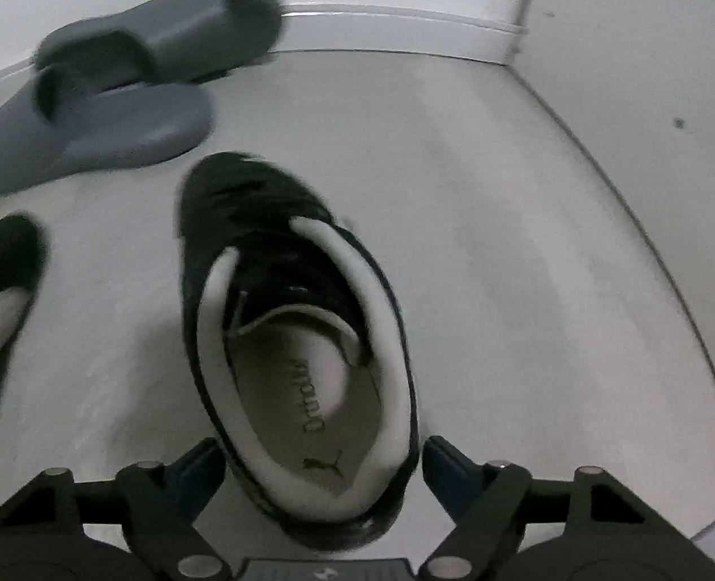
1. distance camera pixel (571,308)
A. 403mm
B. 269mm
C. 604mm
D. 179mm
B
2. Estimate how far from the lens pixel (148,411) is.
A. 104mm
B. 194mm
B
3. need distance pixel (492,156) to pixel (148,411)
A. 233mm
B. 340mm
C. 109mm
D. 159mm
B
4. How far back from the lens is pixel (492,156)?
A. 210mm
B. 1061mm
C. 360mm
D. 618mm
C
